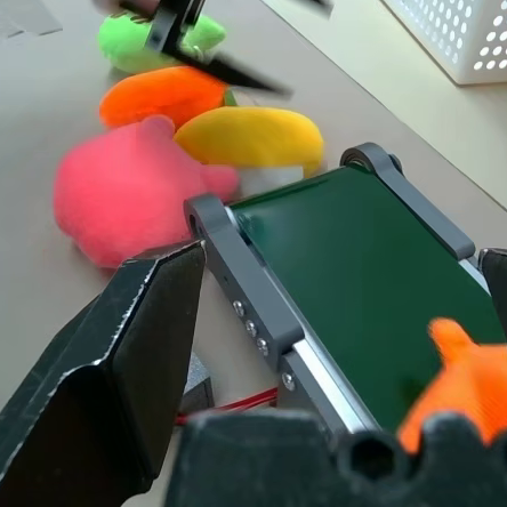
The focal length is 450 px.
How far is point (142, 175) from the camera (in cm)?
25.1
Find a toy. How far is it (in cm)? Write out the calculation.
Location: (125, 184)
Edge pixels: (56, 221), (202, 164)
Apparent span = sqrt((202 - 56)^2 + (221 - 164)^2) = 157 px
Physical span ≈ 8.7 cm
Depth = focal length * physical span / apparent span = 450 * 8.7 / 157 = 24.9 cm
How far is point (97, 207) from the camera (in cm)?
24.1
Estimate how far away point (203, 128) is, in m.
0.30
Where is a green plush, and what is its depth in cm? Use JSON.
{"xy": [125, 32], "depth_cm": 36.1}
